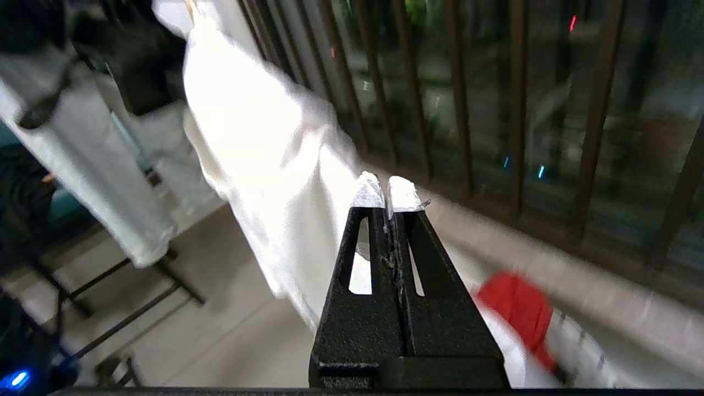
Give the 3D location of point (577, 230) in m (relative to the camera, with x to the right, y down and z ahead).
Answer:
(0.426, 0.061, 0.671)

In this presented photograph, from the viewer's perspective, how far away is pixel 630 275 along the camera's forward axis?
623mm

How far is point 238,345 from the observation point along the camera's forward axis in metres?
1.085

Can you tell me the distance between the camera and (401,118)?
3.149ft

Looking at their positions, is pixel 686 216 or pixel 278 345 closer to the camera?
pixel 686 216

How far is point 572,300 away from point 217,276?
1.178 m

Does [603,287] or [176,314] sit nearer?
[603,287]

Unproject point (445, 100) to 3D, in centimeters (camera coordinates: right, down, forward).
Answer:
(20.5, -21.9, 79.3)

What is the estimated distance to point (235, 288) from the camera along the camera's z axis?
128.9 centimetres

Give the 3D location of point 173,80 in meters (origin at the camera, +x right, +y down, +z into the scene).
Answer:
(-0.172, -0.112, 0.335)

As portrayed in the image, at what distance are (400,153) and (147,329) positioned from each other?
1.059 meters

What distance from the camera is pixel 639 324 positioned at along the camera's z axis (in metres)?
0.588

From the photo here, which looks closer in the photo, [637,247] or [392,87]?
[637,247]

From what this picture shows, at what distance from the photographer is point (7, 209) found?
683mm

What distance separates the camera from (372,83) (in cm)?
94.7

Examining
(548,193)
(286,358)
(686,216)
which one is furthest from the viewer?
(286,358)

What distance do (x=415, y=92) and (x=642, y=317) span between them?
0.618m

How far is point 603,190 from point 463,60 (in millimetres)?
346

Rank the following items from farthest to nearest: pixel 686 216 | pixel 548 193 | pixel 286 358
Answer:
pixel 286 358
pixel 548 193
pixel 686 216

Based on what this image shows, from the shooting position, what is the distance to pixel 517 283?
24.07 inches

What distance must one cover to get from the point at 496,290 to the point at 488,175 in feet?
1.026

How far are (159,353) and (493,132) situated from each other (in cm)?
119.0

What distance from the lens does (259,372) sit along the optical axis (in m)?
0.994
